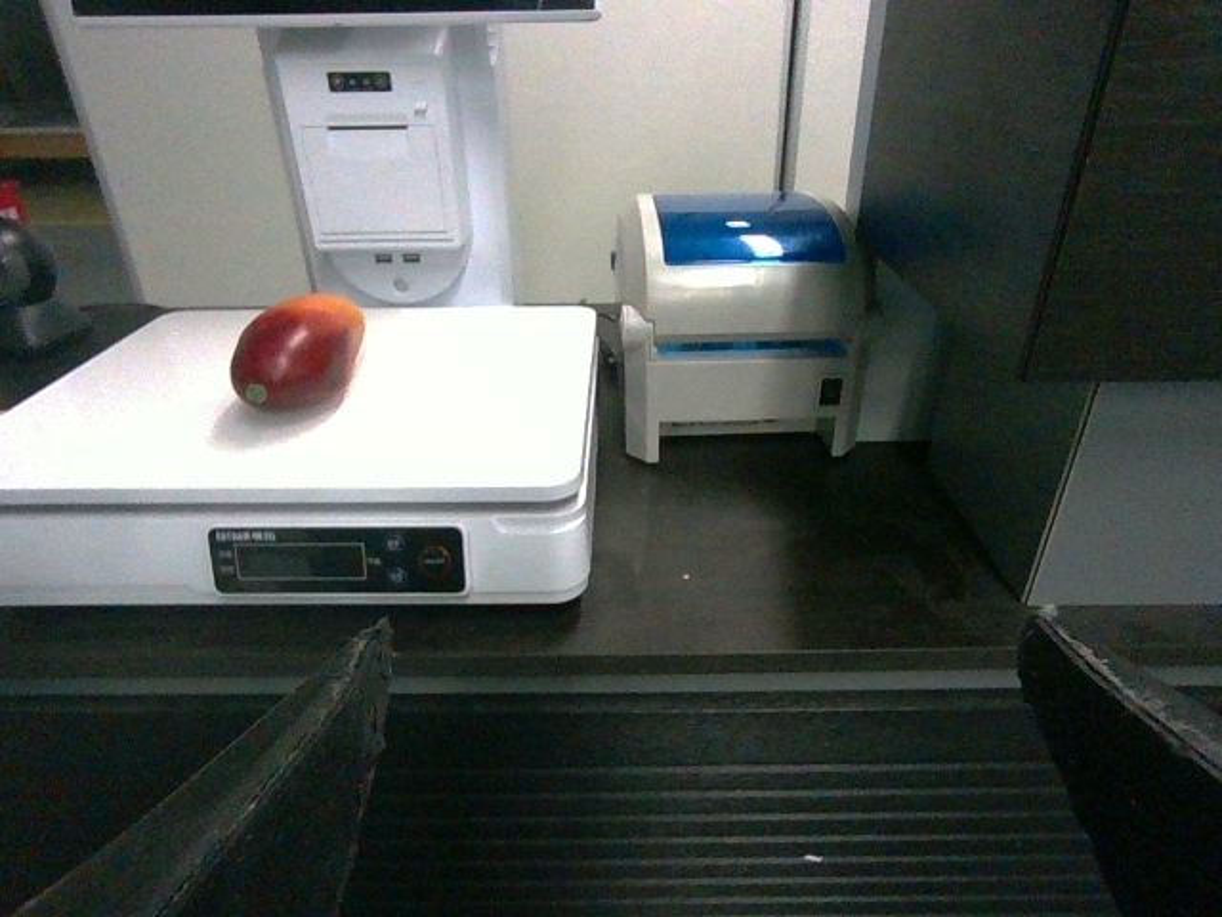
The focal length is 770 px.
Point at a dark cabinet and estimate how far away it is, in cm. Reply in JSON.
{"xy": [1032, 230], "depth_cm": 29.3}
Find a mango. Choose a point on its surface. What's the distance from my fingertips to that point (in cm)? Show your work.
Where the fingertips would meet: at (692, 648), depth ≈ 10.1 cm
Mango: at (296, 352), depth ≈ 41.9 cm
Ahead = object depth - fingertip depth = 41.9 - 10.1 = 31.8 cm
Right of the fingertips ≈ -18.7 cm
Down from the fingertips ≈ -9.0 cm
Straight-line distance = sqrt(ahead^2 + right^2 + down^2) = sqrt(31.8^2 + (-18.7)^2 + (-9.0)^2) = 38.0 cm
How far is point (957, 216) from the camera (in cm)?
36.1
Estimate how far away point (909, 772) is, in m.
0.44
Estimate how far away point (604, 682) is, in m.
0.41
